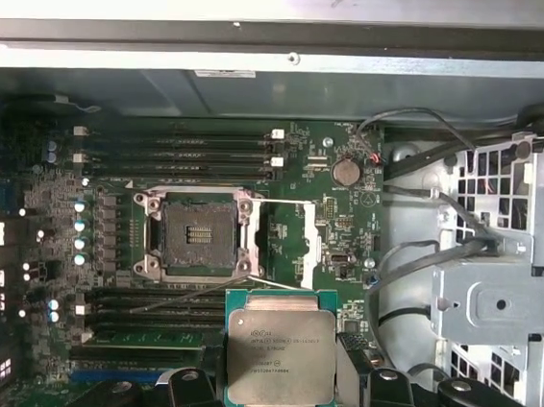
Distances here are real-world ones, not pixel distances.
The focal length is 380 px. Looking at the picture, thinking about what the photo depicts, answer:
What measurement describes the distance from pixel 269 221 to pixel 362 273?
8.5cm

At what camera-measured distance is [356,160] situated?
0.298m

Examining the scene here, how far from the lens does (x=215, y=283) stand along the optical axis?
301mm

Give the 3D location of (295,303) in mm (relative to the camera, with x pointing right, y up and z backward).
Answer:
(9, -40, -152)

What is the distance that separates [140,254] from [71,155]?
9.6cm

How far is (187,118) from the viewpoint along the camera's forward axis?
11.69 inches

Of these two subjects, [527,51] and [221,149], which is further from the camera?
[221,149]

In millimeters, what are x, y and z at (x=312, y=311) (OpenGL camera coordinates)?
(16, -42, -148)

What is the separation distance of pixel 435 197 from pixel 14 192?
0.341 metres

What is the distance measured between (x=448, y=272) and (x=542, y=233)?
0.201 feet

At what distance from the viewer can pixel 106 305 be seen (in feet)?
0.969

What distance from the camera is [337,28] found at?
5.87 inches

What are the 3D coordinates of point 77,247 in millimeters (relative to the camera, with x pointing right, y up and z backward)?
(-151, -34, -289)

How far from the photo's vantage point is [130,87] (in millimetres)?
231

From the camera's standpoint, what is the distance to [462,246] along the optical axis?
23.5cm

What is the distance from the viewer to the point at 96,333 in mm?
290

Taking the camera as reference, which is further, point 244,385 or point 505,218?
point 505,218

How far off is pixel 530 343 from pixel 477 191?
0.354 ft

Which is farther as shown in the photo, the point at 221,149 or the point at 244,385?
the point at 221,149

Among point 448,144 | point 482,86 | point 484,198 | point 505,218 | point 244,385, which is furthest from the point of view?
point 448,144

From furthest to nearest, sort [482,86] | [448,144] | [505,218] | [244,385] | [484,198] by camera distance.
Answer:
[448,144] → [484,198] → [505,218] → [482,86] → [244,385]

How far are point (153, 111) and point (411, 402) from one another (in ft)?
0.848

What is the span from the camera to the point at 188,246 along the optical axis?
0.298 meters
